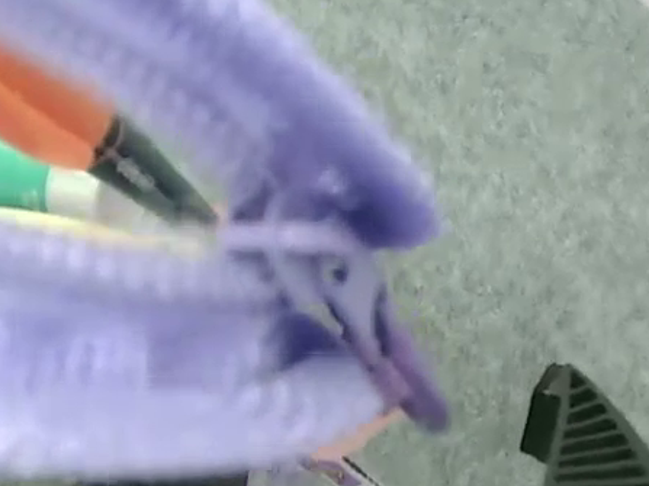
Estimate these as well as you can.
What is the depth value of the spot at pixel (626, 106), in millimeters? 340 millimeters
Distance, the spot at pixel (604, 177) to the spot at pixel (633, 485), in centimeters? 25.6 centimeters
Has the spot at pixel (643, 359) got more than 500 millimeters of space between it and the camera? no
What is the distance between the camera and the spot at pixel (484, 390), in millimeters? 264 millimeters
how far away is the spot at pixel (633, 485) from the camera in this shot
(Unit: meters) 0.091 meters
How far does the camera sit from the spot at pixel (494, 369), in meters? 0.268 meters
